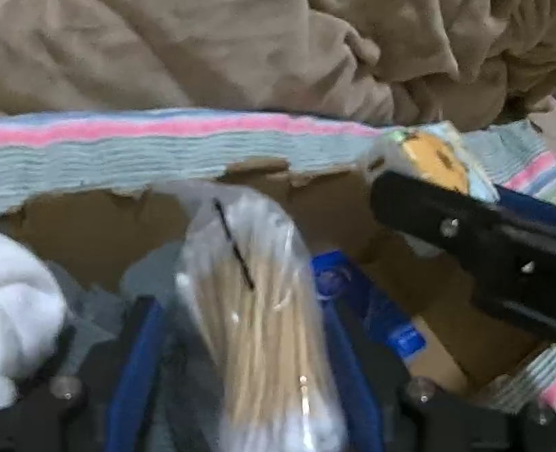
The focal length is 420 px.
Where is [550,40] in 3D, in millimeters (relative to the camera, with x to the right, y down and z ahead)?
(342, -219, 396)

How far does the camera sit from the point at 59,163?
0.225 meters

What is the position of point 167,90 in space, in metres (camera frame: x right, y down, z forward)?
(-0.079, -0.098, 0.285)

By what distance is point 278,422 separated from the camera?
0.282 ft

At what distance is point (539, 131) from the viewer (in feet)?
2.227

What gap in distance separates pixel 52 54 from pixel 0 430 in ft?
0.882

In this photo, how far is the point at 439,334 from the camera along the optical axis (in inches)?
8.24

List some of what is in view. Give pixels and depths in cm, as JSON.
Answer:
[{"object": "open cardboard box", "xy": [344, 214], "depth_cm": 21.1}]

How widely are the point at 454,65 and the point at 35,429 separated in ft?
1.420

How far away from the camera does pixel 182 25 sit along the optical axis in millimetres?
263

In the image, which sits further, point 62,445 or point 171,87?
point 171,87

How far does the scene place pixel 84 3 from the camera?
9.66 inches

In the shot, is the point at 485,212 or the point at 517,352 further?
the point at 517,352

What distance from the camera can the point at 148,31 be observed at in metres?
0.261

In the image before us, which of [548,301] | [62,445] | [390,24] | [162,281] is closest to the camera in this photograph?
[62,445]

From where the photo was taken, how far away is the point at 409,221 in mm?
132

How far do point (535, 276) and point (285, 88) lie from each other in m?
0.251

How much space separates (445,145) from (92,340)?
5.91 inches
